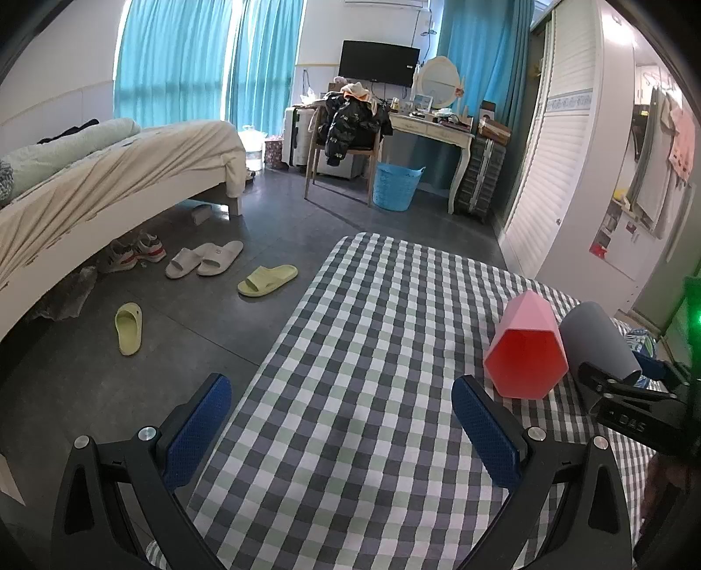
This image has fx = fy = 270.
Prompt: How far does the checked tablecloth located at (373,373) lie from the point of view of this shot (inches)? Return JSON.
Response: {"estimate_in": 7.2}

Prompt: Compute the depth of the pink faceted cup located at (525,345) in camera coordinates. [inches] Return JSON.
Response: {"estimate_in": 6.1}

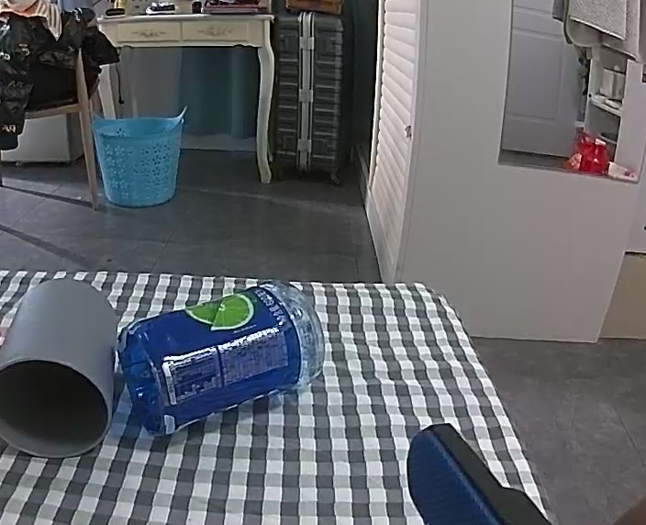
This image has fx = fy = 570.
Prompt: How far does point (72,220) lie from the point of view of this shot (inches)? Return JSON.
Response: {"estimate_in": 74.3}

Prompt: Compute the depth of the blue plastic bottle located at (222,355) in camera coordinates. [inches] Return JSON.
Response: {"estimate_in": 11.8}

